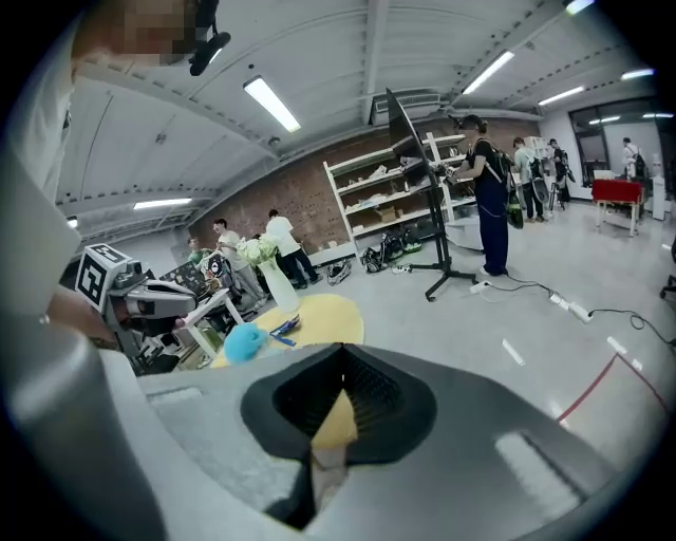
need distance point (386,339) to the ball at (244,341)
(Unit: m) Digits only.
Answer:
1.09
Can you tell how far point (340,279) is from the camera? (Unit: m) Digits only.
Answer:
2.59
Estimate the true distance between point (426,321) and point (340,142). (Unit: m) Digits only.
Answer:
3.57
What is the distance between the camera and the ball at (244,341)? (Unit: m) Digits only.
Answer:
0.44
